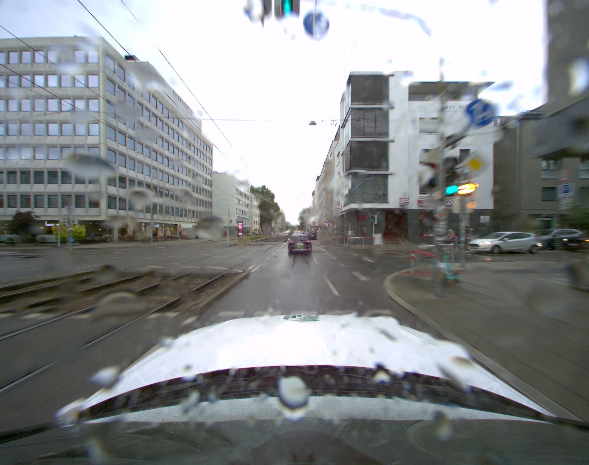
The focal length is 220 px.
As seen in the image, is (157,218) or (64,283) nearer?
(64,283)

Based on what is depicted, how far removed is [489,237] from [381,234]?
29.9 ft

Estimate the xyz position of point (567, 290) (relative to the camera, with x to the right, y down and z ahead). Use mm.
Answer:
(6001, 1319, 4918)

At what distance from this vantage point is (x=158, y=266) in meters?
10.5

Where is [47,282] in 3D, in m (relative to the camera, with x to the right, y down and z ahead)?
(-8.23, 1.66, 7.23)

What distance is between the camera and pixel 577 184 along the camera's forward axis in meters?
9.18

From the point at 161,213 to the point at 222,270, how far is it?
139 feet

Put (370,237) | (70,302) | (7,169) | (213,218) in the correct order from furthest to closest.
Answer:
(213,218) > (7,169) > (370,237) > (70,302)

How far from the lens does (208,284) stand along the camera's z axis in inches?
283

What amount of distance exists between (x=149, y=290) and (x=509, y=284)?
988 centimetres

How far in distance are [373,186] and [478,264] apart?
14.1 metres

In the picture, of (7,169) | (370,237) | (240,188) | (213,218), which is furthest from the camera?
(240,188)

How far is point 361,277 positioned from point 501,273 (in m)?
4.70

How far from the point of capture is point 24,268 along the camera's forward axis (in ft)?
36.5

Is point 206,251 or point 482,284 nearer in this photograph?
point 482,284

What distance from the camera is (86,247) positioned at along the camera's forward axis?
87.1 ft

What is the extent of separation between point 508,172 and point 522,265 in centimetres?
2175

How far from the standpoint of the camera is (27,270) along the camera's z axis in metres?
10.4

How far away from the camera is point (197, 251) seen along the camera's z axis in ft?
63.0

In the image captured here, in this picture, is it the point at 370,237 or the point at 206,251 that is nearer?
the point at 206,251

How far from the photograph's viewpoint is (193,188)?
56596 mm

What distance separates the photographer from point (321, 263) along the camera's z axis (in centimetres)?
1159

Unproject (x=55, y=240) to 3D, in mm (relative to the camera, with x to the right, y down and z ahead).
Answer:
(-33416, 1280, 30316)
